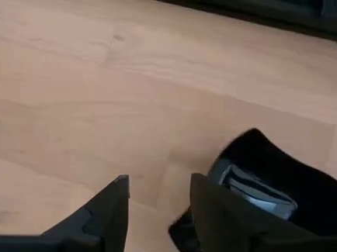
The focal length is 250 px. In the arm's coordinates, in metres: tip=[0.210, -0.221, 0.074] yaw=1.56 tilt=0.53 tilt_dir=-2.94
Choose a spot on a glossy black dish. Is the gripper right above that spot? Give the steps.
Glossy black dish: pixel (272, 195)
Where the gripper would land: (160, 183)
Offset right in the image ≈ 0.075 m
Offset up in the image ≈ -0.007 m
Image right, in the arm's axes = (cos(yaw), sin(yaw)) = (cos(1.56), sin(1.56)) = (0.011, 1.000)
Image up, in the arm's axes = (-sin(yaw), cos(yaw)) = (-1.000, 0.011)
Move = offset right × image right + offset up × image up = 0.075 × (0.011, 1.000) + (-0.007) × (-1.000, 0.011) = (0.008, 0.075) m
Goal = tip + move = (0.210, -0.221) + (0.008, 0.075) = (0.218, -0.146) m
Distance to move = √(0.008² + 0.075²) = 0.075 m
Lined up (within 0.02 m)? 0.075 ≥ 0.02, so no
